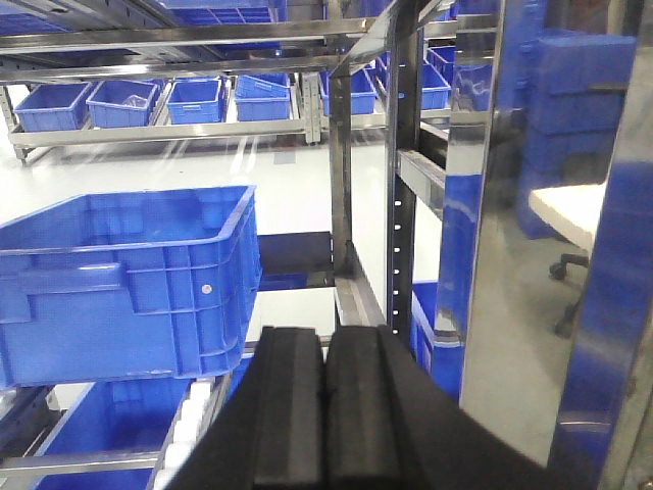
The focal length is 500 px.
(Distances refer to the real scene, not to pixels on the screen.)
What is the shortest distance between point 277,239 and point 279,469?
0.876 meters

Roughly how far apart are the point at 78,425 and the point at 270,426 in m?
0.995

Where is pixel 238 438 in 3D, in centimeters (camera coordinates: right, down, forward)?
(-1.4, 3.2, 7.9)

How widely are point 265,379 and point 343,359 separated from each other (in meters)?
0.016

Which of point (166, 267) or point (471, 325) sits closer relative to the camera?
point (471, 325)

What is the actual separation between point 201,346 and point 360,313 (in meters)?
0.392

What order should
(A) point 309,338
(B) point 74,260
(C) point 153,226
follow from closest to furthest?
(A) point 309,338 < (B) point 74,260 < (C) point 153,226

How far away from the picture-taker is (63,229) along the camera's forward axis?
79.2 centimetres

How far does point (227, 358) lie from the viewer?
1.857ft

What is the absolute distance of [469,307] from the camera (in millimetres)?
218

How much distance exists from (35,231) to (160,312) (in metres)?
0.281

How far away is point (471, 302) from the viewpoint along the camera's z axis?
21.5 centimetres

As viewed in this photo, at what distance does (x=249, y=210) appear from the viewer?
0.803 metres

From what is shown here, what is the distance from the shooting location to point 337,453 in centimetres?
7.8

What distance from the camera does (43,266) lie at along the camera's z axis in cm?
53.9

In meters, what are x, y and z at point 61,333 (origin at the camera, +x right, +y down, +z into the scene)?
(-0.288, 0.113, 0.555)

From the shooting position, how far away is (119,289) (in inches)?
21.44

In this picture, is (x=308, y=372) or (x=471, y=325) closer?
(x=308, y=372)

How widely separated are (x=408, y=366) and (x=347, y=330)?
18mm

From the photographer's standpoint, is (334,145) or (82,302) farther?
(334,145)

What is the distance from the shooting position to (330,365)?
9.9cm

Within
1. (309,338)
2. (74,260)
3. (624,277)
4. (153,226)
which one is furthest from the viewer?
(153,226)

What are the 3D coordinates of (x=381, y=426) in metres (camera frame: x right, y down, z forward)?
(0.009, 0.032, 0.084)
